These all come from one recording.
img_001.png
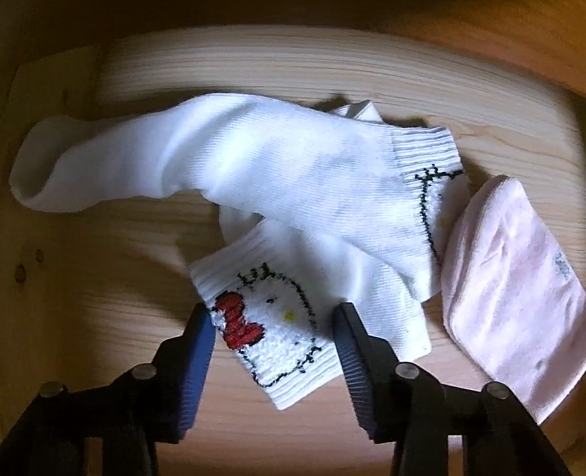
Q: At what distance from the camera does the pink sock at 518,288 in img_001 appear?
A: 11.8 centimeters
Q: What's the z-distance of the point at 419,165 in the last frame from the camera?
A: 11.0 centimeters
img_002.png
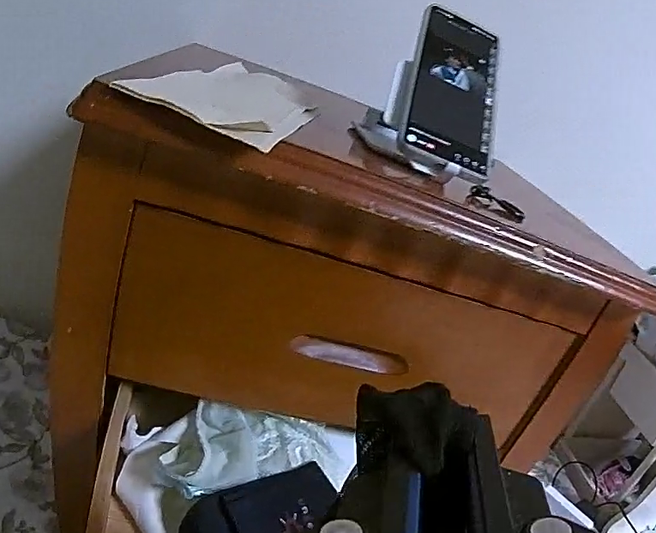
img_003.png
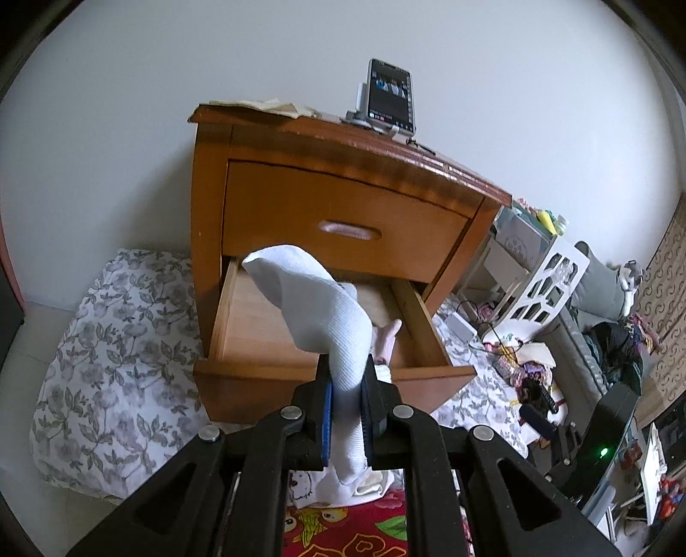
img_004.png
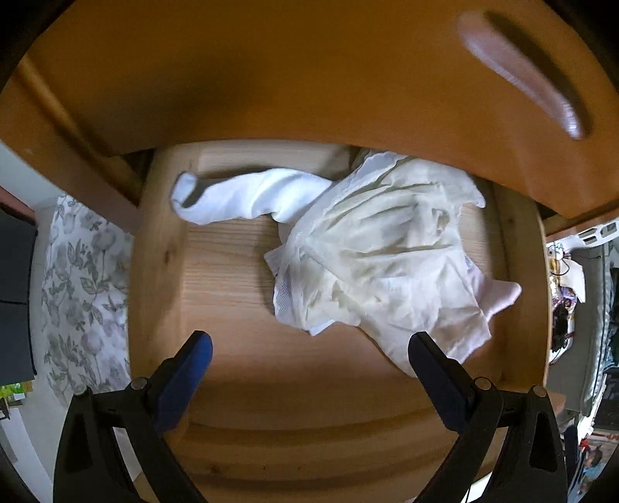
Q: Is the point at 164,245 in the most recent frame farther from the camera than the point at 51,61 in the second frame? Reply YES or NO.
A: NO
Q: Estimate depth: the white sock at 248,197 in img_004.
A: 15.8 centimeters
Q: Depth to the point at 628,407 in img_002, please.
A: 87.3 centimeters
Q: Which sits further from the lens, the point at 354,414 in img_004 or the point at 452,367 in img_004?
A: The point at 354,414 in img_004
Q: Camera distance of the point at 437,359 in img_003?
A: 41.9 centimeters
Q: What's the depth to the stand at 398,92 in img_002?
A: 38.3 centimeters
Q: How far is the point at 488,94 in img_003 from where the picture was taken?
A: 52.8 centimeters
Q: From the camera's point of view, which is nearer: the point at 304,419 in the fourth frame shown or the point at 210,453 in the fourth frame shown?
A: The point at 210,453 in the fourth frame shown
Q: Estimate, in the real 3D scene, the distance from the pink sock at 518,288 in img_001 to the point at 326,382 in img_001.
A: 9.6 centimeters
